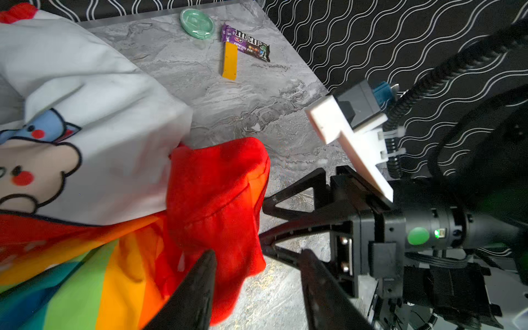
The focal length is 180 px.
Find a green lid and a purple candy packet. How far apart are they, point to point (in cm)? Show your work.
Green lid: pixel (197, 23), depth: about 41.1 cm
Purple candy packet: pixel (250, 46), depth: about 45.9 cm
Gap across the image: about 11.8 cm
Depth gap = 45.9 - 41.1 = 4.8 cm
Distance = sqrt(gap across the image^2 + depth gap^2) = sqrt(11.8^2 + 4.8^2) = 12.7 cm
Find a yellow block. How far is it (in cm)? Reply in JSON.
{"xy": [231, 51], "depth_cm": 42.8}
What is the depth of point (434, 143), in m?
0.487
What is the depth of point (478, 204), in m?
0.130
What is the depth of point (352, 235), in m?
0.125
